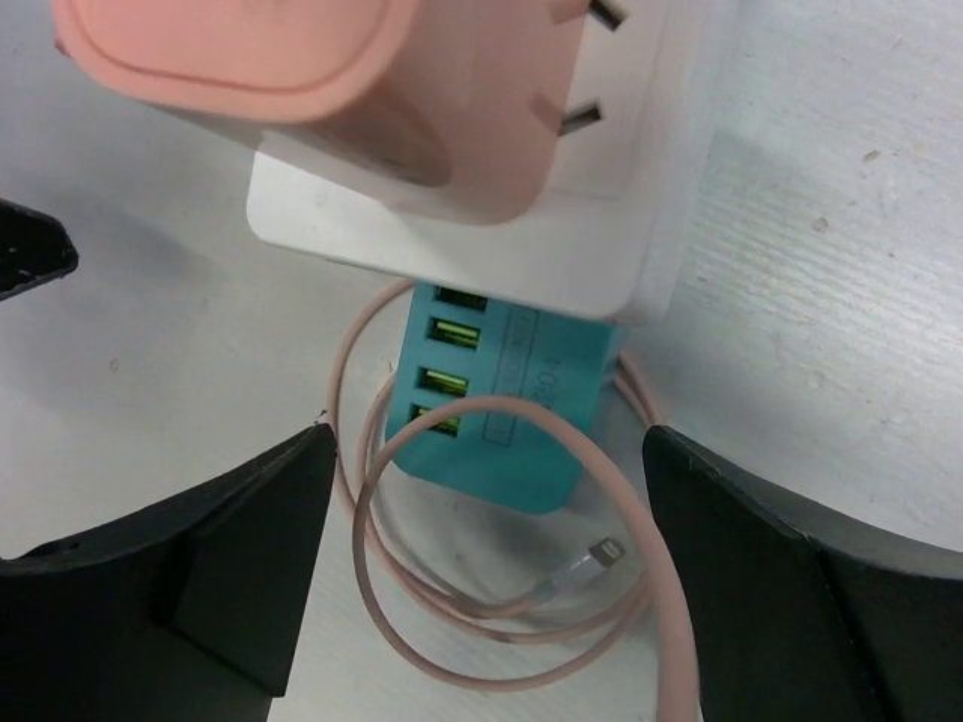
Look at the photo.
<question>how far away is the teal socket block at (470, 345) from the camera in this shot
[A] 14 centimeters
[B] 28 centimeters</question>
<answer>[A] 14 centimeters</answer>
